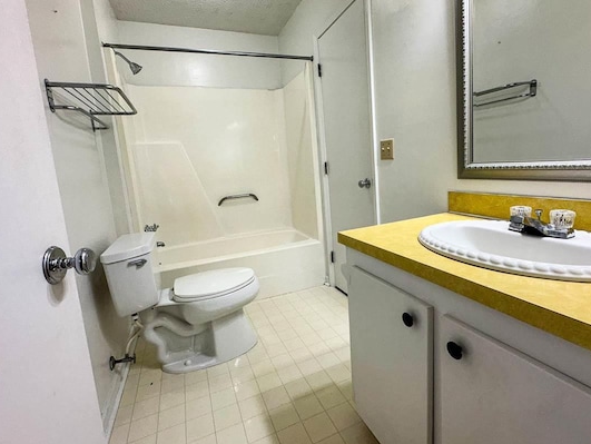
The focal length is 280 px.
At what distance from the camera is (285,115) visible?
9.24 ft

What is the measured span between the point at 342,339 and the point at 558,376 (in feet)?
4.38

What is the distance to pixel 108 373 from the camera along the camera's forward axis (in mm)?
1373

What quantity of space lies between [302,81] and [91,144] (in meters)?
1.58

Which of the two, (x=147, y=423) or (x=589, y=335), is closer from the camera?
(x=589, y=335)

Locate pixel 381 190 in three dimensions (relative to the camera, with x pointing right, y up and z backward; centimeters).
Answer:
(48, 18, -158)

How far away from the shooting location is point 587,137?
767 millimetres

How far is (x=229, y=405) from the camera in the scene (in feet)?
4.36

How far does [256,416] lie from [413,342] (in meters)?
0.86

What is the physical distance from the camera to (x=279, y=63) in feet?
9.26

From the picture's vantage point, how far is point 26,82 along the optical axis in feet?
1.71

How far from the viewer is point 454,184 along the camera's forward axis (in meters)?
1.14

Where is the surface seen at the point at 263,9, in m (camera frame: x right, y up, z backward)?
(-0.26, 1.72, -2.20)

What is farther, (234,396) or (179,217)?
(179,217)

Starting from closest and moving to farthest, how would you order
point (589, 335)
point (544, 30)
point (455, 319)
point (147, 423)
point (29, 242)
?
point (589, 335) < point (29, 242) < point (455, 319) < point (544, 30) < point (147, 423)

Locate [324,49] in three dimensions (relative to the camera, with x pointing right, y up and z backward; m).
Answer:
(0.21, 1.22, -1.94)

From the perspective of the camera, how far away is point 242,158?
2.87 metres

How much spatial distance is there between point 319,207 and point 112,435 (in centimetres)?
177

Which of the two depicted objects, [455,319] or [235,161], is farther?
[235,161]

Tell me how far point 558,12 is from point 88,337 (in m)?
1.97

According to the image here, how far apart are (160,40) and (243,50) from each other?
2.37 ft

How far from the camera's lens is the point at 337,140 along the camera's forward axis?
6.50ft

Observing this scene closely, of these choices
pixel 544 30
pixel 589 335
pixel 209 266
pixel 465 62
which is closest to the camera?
pixel 589 335
